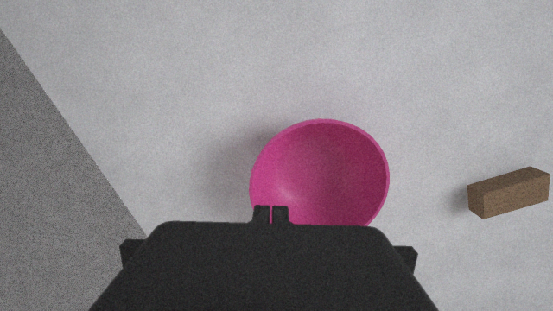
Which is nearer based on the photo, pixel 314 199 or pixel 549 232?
pixel 314 199

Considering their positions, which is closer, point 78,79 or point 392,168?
point 78,79

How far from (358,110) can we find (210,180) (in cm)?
17.4

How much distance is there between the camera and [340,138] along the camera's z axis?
25.4cm

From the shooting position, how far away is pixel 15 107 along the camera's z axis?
0.859m

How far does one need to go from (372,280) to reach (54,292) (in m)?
1.588

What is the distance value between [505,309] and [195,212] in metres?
0.469

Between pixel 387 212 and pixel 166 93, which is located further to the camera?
pixel 387 212

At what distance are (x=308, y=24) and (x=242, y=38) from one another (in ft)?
0.204

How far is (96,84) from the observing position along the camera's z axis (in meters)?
0.238

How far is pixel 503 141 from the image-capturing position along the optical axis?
0.921 ft

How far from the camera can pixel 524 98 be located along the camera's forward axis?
0.869 ft

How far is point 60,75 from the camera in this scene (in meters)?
0.234

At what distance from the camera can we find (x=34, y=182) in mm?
954

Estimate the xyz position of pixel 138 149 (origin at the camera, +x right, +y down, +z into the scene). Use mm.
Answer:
(-143, -7, 262)

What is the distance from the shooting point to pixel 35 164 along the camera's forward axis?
36.63 inches

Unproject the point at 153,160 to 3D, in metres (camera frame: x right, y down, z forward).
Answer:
(-0.130, 0.005, 0.267)
